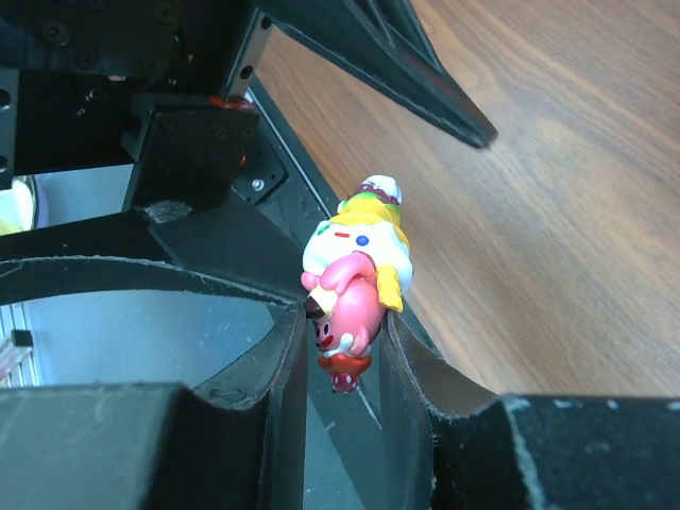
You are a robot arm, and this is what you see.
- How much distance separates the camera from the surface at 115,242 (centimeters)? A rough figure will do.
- 13 cm
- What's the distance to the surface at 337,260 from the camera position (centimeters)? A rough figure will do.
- 13 cm
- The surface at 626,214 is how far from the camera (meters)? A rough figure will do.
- 0.32 m
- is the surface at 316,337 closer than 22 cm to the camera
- yes
